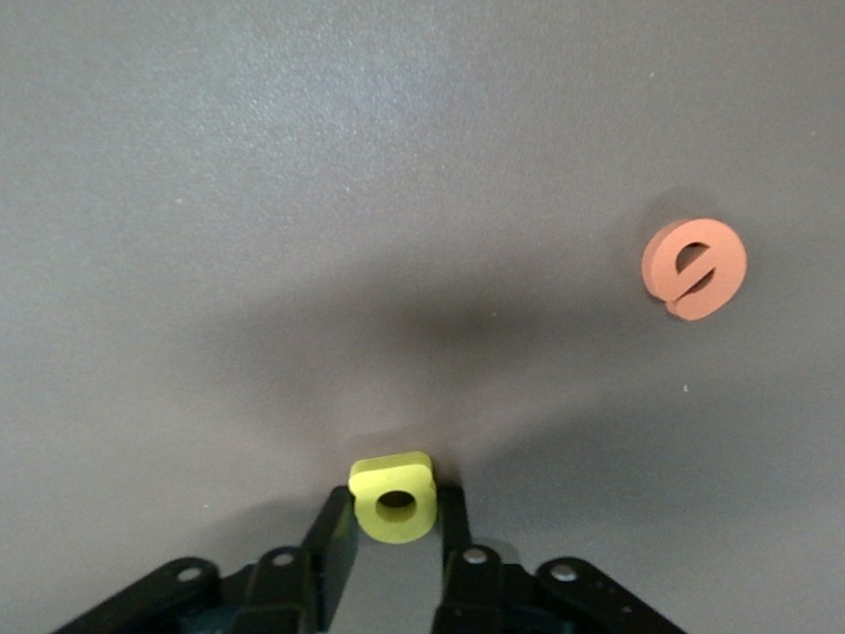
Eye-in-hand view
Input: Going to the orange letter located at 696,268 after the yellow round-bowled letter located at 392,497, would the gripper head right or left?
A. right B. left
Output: A
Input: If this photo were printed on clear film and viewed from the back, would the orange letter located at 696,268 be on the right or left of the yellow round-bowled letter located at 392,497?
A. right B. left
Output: B
